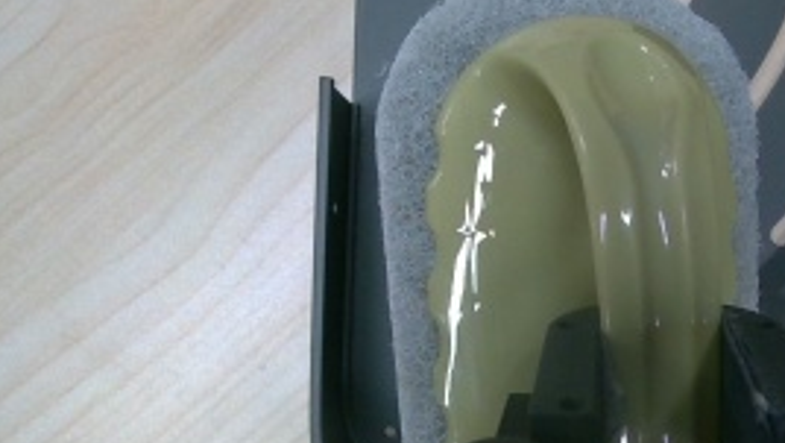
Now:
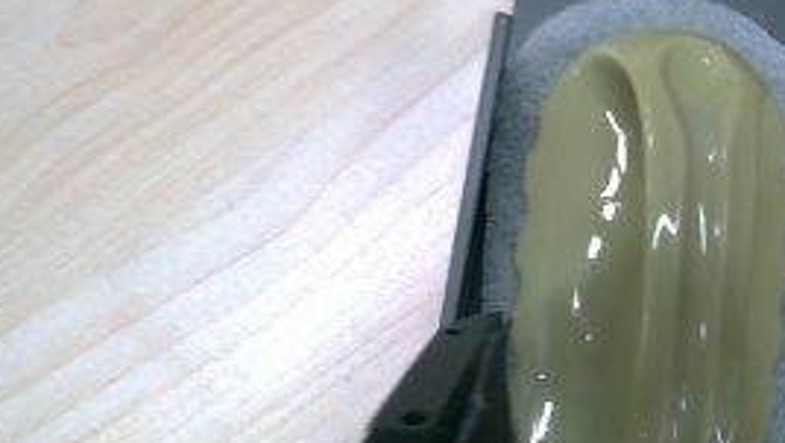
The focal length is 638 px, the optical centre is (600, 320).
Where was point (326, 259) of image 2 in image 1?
[230, 273]
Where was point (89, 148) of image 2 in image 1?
[17, 204]
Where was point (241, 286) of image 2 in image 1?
[163, 302]
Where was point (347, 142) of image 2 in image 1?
[232, 177]
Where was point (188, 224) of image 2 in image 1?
[111, 257]
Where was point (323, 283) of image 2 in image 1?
[230, 292]
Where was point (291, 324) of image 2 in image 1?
[209, 328]
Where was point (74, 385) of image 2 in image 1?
[38, 396]
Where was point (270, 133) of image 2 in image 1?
[168, 176]
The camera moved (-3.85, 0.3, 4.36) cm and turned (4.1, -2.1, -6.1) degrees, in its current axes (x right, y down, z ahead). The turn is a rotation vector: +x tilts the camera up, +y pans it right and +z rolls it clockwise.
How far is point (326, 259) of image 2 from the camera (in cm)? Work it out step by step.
Same point in image 1: (230, 273)
Lens distortion: small
Corrected for the turn = (230, 273) rotated by (-4.1, 2.1, 6.1) degrees = (267, 282)
Shift in x = 267 - 326 = -59 px
Pixels from centre = 267 - 600 = -333 px
Depth = (focal length × move right - pixels from centre × move ahead) / shift = (638 × (-3.85) - (-333) × 4.36) / (-59) = (-2456.3 - (-1451.88)) / (-59) = -1004.42 / (-59) = 17.0 cm
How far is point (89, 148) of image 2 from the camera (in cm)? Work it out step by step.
Same point in image 1: (17, 204)
Lens distortion: small
Corrected for the turn = (17, 204) rotated by (-4.1, 2.1, 6.1) degrees = (78, 196)
Shift in y = 196 - 148 = 48 px
Pixels from centre = 196 - 320 = -124 px
Depth = (focal length × move down - pixels from centre × move ahead) / shift = (638 × 0.3 - (-124) × 4.36) / 48 = (191.4 - (-540.64)) / 48 = 732.04 / 48 = 15.3 cm
